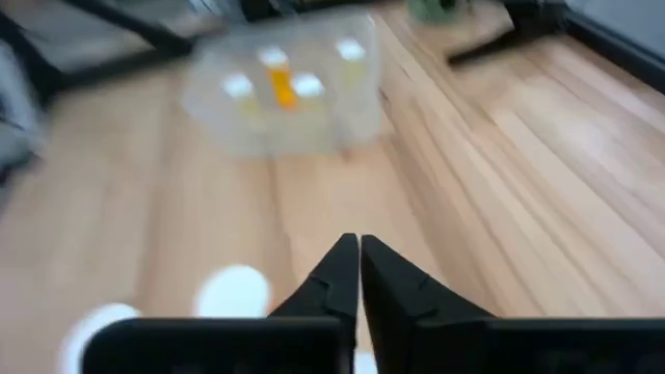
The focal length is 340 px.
Sideways, where's the bottle at (273, 57) compared to the fingertips (mm)? A rough figure will do. Use a full sentence. Centering the tool tip on the bottle at (273, 57) calls for a sideways translation of 76 mm left.
How far must the arm move sideways so the gripper is aligned with the white cap at (306, 83) (mm)? A rough figure will do. Use a full sentence. The left/right gap between the gripper fingers and the white cap at (306, 83) measures 35 mm left.
What forward advance puts the fingertips level with the bottle at (273, 57) (mm)? A rough figure will do. Use a full sentence. The remaining forward travel before the fingers are even with the bottle at (273, 57) is 316 mm.
How much reach is still needed along the approach axis to get level with the white cap at (306, 83) (mm)? A rough figure will do. Use a full sentence. The forward distance from the fingertips along the tool axis to the white cap at (306, 83) is 247 mm.
